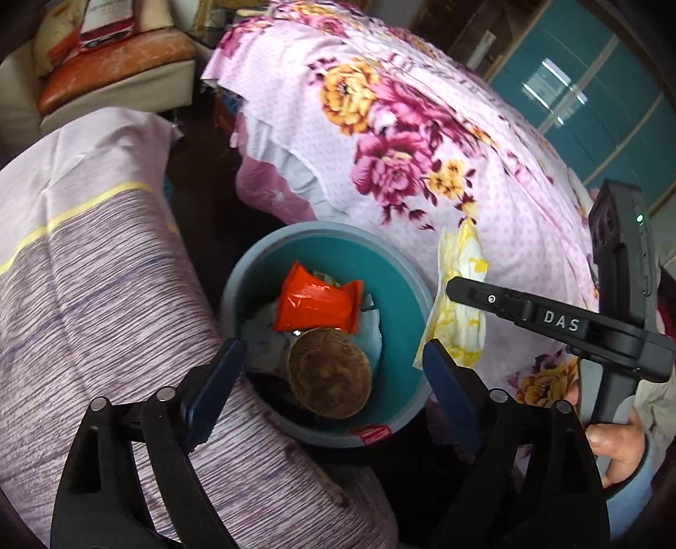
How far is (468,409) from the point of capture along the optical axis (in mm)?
67

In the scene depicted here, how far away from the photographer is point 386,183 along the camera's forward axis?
1.053 ft

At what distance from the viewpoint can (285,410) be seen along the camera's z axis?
23.9 centimetres

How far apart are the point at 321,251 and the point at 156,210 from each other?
194 millimetres

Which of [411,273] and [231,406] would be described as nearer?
[231,406]

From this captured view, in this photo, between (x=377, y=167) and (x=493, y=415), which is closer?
(x=493, y=415)

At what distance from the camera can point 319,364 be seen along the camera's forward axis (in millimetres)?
275

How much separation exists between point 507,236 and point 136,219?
0.368 meters

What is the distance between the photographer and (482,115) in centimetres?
31.0

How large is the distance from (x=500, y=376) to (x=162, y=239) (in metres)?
0.422

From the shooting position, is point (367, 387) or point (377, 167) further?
point (377, 167)

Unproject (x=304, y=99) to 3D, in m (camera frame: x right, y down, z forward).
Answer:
(-0.041, -0.282, 0.345)

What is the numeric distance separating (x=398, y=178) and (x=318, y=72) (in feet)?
0.702

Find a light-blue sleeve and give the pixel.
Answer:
(649,465)

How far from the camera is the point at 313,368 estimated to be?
0.273 metres

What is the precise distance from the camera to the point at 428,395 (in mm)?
234

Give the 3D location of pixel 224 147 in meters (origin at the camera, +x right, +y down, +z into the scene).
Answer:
(-0.459, -0.550, 0.955)

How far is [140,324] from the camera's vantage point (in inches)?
5.17
